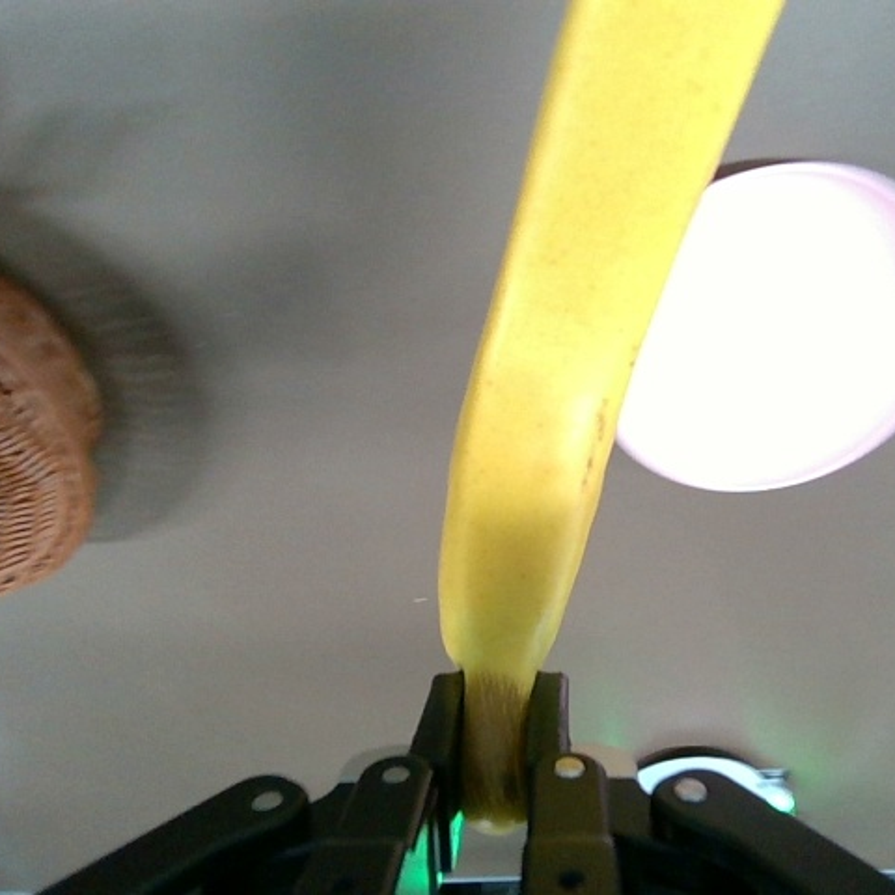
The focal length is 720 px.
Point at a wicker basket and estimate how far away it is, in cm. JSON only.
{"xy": [23, 399], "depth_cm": 36.0}
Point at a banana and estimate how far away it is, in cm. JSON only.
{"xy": [647, 82], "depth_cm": 11.3}
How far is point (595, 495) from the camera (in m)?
0.138
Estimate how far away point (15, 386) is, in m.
0.356
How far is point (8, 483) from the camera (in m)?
0.399
